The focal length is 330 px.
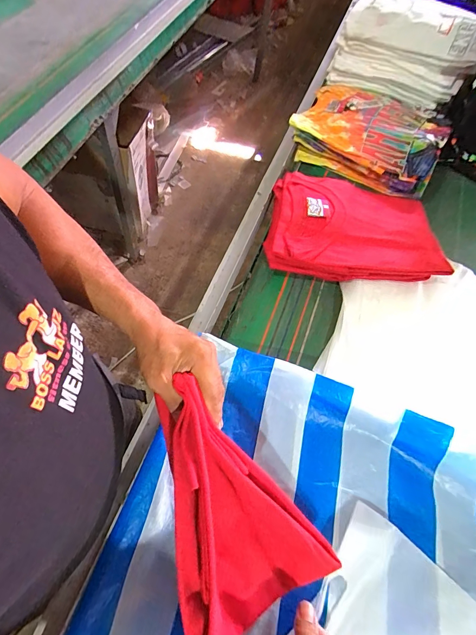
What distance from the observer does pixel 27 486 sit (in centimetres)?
20.8

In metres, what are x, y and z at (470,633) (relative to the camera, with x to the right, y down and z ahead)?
(0.251, 0.347, 0.401)

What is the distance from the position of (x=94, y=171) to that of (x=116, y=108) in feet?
1.496

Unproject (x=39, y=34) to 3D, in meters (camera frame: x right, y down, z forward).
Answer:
(-0.549, -0.780, 0.851)

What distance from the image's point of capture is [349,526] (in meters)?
0.417

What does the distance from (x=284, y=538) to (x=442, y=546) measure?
0.217m

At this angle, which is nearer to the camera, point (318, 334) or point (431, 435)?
point (431, 435)

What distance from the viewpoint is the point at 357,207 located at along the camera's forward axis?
0.640 meters

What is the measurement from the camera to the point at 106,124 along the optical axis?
939 millimetres

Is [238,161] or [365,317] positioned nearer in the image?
[365,317]

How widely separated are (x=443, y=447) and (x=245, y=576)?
0.292 metres

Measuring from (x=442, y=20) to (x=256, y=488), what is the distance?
1036mm

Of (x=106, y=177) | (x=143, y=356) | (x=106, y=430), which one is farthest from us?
(x=106, y=177)

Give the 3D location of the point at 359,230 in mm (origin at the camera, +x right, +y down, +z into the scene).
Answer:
(208, -153, 614)

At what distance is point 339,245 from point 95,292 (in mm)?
415

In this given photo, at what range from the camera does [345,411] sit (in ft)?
1.589

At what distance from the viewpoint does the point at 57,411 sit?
244 millimetres

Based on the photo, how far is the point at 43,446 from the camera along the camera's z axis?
0.738 feet

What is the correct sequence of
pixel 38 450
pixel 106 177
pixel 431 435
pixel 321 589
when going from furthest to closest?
1. pixel 106 177
2. pixel 431 435
3. pixel 321 589
4. pixel 38 450

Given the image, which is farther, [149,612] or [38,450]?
[149,612]

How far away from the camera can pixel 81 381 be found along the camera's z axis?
27.5 centimetres

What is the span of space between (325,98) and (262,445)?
2.528ft

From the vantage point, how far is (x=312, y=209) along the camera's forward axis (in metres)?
0.604
